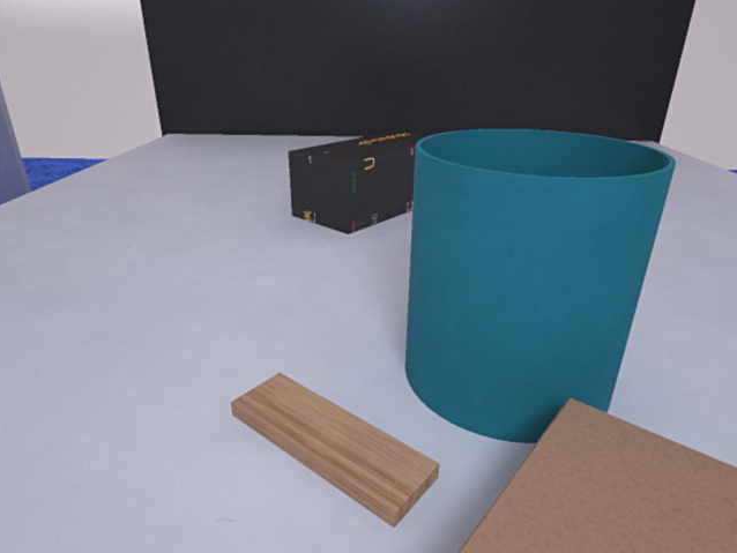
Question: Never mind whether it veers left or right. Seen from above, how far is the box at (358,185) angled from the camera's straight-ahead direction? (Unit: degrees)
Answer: 41°.

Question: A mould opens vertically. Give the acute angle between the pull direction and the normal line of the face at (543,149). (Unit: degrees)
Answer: 90°.

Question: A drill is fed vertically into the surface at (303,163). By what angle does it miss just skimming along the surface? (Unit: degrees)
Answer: 0°.

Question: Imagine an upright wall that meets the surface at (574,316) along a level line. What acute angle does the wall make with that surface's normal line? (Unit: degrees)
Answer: 90°.

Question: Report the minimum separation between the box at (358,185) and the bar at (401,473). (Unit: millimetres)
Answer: 207 mm.

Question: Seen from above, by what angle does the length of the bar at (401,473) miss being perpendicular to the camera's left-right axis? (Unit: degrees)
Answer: 51°.

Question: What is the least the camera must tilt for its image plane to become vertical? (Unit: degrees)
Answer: 25°.

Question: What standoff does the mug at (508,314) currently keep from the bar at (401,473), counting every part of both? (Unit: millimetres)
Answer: 29 mm.

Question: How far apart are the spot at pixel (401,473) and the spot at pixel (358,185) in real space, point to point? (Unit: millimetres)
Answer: 279 mm.

